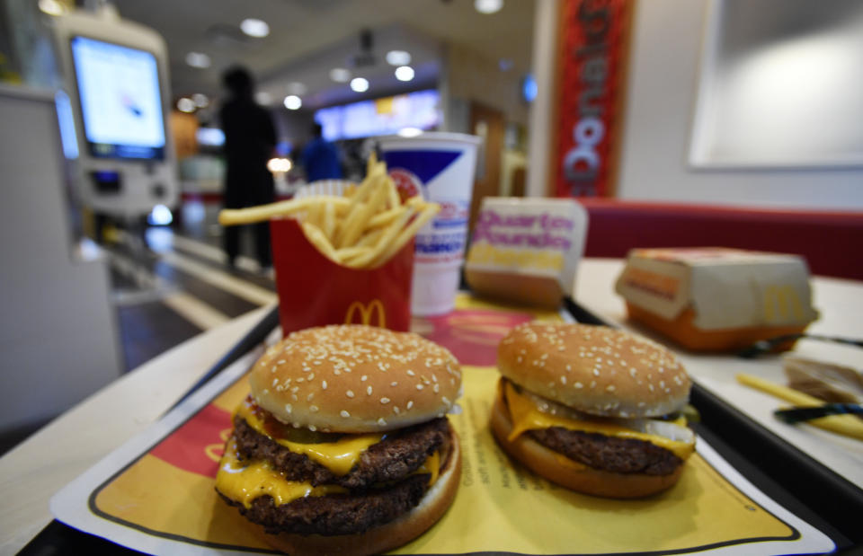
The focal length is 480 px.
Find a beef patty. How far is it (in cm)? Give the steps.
Pixel: (369, 464)
Edges: (243, 457), (448, 452)
Apparent span = √((448 − 243)² + (457 − 452)²) = 205 px
True span ≈ 9.2 cm
Distance from the camera = focal length × true span / apparent span = 480 × 9.2 / 205 = 21.5 cm
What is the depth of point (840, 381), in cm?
28.1
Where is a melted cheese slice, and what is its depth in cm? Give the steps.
Pixel: (277, 484)
Edges: (216, 480), (437, 477)
Apparent span = √((437 − 216)² + (480 − 477)²) = 221 px
True span ≈ 9.5 cm
Distance from the camera = focal length × true span / apparent span = 480 × 9.5 / 221 = 20.6 cm
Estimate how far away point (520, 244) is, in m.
0.456
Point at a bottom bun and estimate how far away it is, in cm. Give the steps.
Pixel: (570, 467)
Edges: (493, 431), (660, 490)
Apparent span = √((660 − 493)² + (490 − 431)²) = 177 px
True span ≈ 8.9 cm
Distance from the camera = focal length × true span / apparent span = 480 × 8.9 / 177 = 24.1 cm
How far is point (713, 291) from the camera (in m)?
0.347
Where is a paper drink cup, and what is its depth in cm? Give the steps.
Pixel: (449, 225)
Edges: (431, 132), (440, 313)
Apparent span = √((440 − 431)² + (313 − 132)²) = 181 px
True span ≈ 15.4 cm
Distance from the camera = focal length × true span / apparent span = 480 × 15.4 / 181 = 40.8 cm
